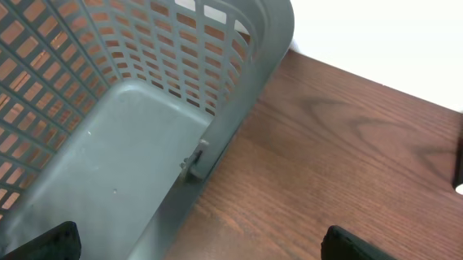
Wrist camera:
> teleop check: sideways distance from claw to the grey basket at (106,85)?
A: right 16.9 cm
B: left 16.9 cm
B
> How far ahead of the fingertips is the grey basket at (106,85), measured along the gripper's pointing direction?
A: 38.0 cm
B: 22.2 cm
A
